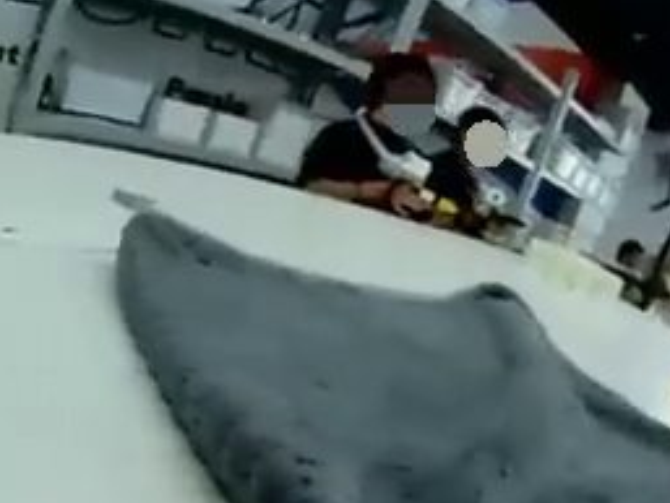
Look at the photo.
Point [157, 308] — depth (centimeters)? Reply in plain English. Along the camera's viewing axis, point [157, 308] is 25.7 centimeters out.
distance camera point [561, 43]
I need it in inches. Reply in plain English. Point [561, 43] lies at roughly 171.4 inches from the camera.
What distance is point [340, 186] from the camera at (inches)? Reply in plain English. Looking through the camera, point [340, 186] is about 61.9 inches away.
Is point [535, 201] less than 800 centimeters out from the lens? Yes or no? Yes
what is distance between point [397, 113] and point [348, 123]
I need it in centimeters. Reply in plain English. Straight-line distance, point [397, 113] to point [348, 123]: 16.5 centimeters.
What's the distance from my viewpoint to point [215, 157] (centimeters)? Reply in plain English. Point [215, 157] lies at roughly 240.5 centimeters from the camera.
